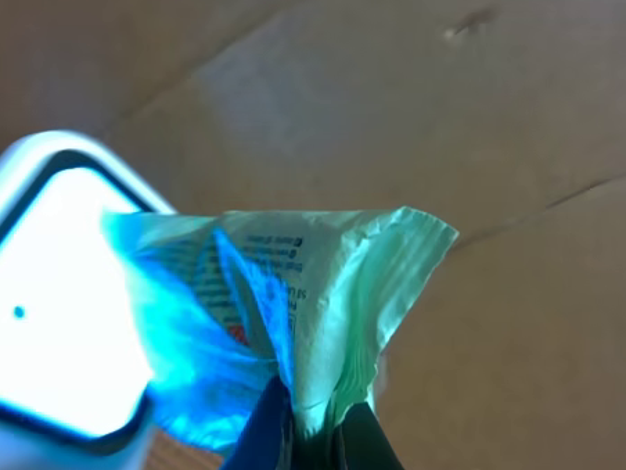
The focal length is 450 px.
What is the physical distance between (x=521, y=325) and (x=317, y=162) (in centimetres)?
15.4

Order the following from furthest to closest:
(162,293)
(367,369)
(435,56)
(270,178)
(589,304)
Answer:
(589,304) > (270,178) > (435,56) > (162,293) > (367,369)

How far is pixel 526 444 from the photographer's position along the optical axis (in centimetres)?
31.3

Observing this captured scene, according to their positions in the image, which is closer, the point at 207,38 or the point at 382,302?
the point at 382,302

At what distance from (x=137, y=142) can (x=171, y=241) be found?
127 millimetres

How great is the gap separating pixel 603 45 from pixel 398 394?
226mm

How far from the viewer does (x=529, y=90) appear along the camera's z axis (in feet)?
0.640

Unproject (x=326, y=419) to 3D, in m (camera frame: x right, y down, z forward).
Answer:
(0.002, 0.032, 0.078)

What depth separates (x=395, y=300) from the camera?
3.46 inches

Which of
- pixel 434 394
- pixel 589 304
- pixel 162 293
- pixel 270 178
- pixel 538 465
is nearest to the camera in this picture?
pixel 162 293

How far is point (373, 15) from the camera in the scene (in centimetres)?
18.6

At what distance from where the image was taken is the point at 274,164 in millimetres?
223

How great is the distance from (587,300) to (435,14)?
6.91 inches

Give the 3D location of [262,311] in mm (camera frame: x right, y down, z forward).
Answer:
(-10, 15, 91)

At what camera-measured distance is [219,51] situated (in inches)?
7.83

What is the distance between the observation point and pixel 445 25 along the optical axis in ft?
0.608

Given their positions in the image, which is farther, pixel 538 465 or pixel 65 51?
pixel 538 465

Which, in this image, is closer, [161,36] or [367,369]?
[367,369]

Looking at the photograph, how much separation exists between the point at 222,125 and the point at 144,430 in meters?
0.135

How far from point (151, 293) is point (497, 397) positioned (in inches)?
9.83

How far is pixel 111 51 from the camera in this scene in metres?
0.203

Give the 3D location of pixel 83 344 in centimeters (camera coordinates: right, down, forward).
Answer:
(-6.9, 3.3, 13.5)

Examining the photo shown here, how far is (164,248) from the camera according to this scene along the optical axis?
0.119m
